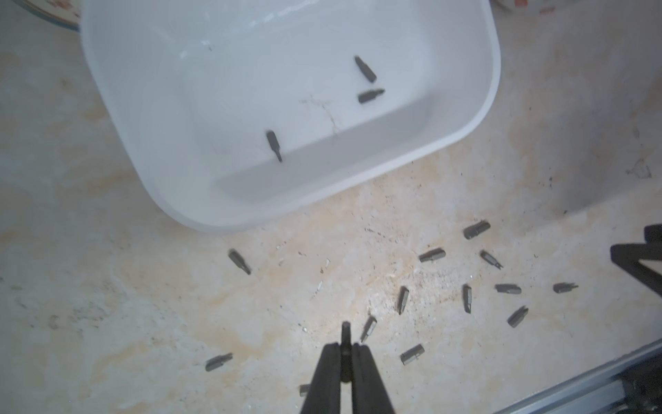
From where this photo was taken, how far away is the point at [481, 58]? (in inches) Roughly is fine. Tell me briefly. In this image, the depth of the point at [481, 58] is roughly 6 inches.
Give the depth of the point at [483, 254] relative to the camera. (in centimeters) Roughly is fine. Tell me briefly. The point at [483, 254] appears at a camera distance of 23 centimeters.
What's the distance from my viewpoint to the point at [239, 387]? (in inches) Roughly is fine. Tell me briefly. The distance between the lens and the point at [239, 387] is 9 inches.
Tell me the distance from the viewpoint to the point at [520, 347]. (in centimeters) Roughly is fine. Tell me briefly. The point at [520, 347] is at a depth of 24 centimeters.
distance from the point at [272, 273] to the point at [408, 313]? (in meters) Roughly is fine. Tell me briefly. The point at [408, 313] lies at a distance from the point at [272, 273] of about 0.14 meters.
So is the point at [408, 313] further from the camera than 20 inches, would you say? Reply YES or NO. NO
